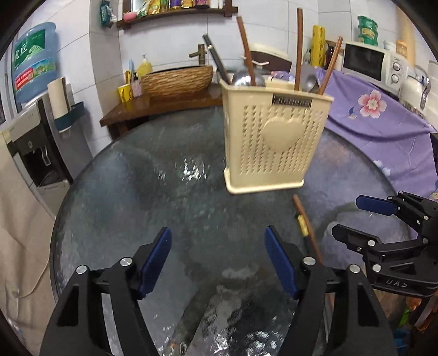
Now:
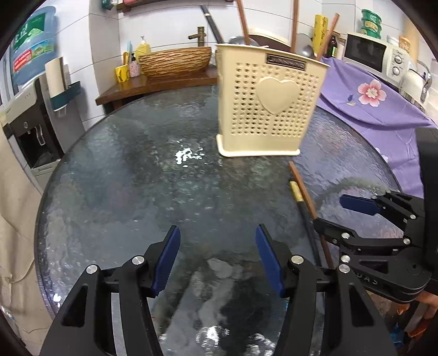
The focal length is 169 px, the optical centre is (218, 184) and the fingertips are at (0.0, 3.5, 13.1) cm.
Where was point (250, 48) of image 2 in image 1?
[256, 91]
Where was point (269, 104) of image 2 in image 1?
[275, 143]
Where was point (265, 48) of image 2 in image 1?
[269, 82]
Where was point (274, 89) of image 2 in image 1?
[280, 130]
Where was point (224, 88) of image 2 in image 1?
[231, 131]
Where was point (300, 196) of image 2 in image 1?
[305, 230]
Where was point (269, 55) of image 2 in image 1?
[274, 96]
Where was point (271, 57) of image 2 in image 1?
[277, 98]
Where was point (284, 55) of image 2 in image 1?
[290, 95]
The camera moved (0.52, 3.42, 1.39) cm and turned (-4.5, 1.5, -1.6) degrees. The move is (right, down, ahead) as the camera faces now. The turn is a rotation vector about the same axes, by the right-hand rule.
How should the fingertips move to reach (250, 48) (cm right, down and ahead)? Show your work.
Same point in image 1: (256, 91)
Lens distortion: too large to triangulate
Depth ≈ 13.0 cm
Right of the camera ≈ 3.2 cm
Down from the camera ≈ -14.0 cm
Offset = (right, down, depth) - fingertips = (3.2, -14.0, 13.0) - (0.0, 3.5, 13.1) = (3.2, -17.5, -0.1) cm
If I closed now, would that point be between the fingertips? no
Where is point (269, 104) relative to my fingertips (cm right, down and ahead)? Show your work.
Same point in image 1: (275, 143)
Lens distortion: too large to triangulate
Depth ≈ 18.4 cm
Right of the camera ≈ 6.2 cm
Down from the camera ≈ -9.8 cm
Offset = (right, down, depth) - fingertips = (6.2, -9.8, 18.4) - (0.0, 3.5, 13.1) = (6.2, -13.3, 5.3) cm
If I closed now, would that point be between the fingertips? no
